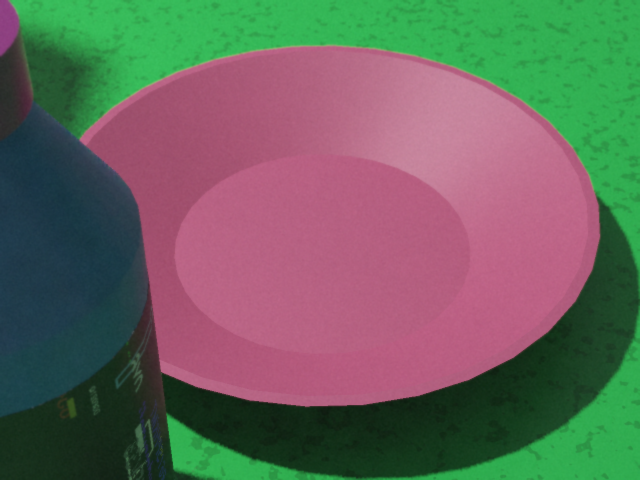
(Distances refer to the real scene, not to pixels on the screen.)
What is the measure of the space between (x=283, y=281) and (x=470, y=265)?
0.051m

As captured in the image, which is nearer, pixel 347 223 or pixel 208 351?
pixel 208 351

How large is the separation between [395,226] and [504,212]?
30 millimetres

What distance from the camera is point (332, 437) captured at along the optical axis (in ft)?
0.952

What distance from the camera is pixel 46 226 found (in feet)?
0.614

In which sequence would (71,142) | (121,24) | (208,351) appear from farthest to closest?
(121,24), (208,351), (71,142)

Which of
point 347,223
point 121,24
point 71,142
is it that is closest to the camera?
point 71,142

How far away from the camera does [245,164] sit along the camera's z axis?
1.182 feet

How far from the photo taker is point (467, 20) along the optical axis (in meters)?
0.429

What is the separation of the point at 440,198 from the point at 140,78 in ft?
0.378

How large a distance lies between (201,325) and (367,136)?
90 mm

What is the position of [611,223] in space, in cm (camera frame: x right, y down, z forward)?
(8.3, -0.5, 34.8)

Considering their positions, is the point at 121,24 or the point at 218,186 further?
the point at 121,24

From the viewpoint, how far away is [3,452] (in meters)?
0.199

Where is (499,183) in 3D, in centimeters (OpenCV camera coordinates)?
(5.1, -1.6, 34.4)

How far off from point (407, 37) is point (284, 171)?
89mm

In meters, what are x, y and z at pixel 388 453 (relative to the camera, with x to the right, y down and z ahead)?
(0.016, 0.050, 0.287)

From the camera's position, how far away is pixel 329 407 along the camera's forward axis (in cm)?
29.7

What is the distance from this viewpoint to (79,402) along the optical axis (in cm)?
20.1

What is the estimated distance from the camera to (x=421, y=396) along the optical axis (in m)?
0.300

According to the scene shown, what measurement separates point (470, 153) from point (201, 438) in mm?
120

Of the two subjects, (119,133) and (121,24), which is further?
(121,24)

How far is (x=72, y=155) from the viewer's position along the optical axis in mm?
196
